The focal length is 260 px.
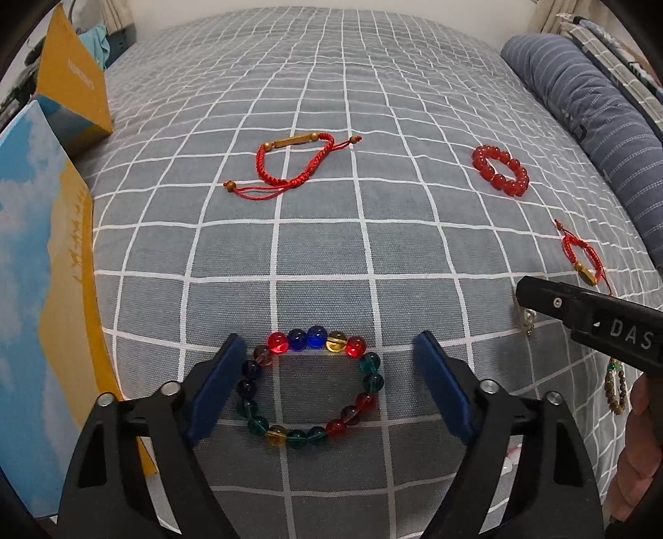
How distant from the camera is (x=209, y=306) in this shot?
11.7cm

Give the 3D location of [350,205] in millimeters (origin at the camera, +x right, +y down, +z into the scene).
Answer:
(12, -41, 151)

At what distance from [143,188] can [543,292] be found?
0.907ft

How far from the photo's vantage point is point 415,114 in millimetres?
231

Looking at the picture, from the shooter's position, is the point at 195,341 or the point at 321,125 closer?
the point at 195,341

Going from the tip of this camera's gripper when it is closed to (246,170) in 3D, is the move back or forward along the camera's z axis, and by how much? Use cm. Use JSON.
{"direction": "forward", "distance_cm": 3.3}

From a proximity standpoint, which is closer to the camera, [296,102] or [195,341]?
[195,341]

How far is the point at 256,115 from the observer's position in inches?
8.04

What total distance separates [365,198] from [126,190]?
18.9cm

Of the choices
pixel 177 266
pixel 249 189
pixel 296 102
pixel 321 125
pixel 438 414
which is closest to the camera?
pixel 438 414

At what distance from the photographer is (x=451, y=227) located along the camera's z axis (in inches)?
5.85

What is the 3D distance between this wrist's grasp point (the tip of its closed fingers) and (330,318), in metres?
0.02

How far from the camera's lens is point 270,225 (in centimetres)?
14.1

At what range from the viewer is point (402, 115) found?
22.4 cm

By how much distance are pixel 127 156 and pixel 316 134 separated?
7.50 inches

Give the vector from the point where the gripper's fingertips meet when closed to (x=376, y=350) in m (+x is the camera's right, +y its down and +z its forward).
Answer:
(0.022, 0.002, -0.017)

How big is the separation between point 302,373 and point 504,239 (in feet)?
0.52

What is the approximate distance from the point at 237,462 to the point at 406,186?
190 mm

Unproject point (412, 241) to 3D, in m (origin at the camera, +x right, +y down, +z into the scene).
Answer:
(0.048, -0.018, 0.141)

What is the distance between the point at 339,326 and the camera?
11.8 cm

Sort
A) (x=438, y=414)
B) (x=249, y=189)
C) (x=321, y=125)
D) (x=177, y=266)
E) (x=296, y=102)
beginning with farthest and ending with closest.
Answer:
1. (x=296, y=102)
2. (x=321, y=125)
3. (x=249, y=189)
4. (x=177, y=266)
5. (x=438, y=414)

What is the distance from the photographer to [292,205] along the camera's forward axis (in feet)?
0.49

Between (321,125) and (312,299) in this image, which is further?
(321,125)

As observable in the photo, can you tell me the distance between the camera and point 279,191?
0.15 meters

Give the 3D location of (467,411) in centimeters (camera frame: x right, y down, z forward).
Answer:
(4.2, 4.2, 6.1)

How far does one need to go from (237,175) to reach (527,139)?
1.324 ft

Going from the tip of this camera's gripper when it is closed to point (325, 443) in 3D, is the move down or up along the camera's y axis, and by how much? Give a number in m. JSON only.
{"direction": "down", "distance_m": 0.042}
